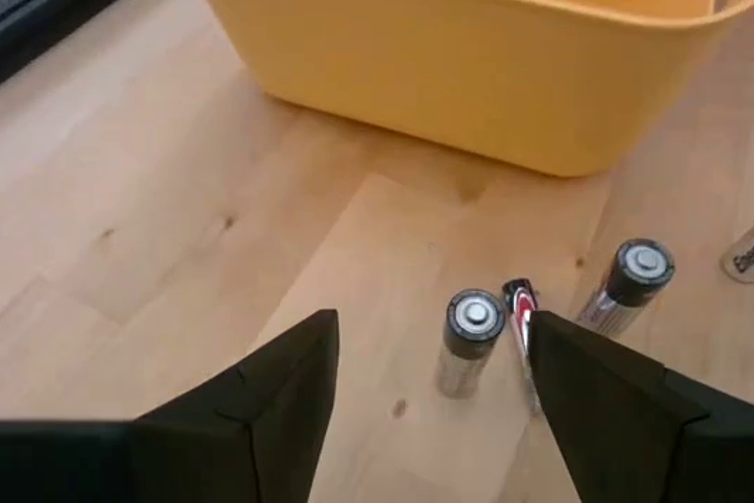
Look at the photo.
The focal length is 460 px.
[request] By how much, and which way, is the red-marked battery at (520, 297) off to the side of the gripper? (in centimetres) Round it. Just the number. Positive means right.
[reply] 3
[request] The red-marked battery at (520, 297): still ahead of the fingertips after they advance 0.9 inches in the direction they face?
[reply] Yes
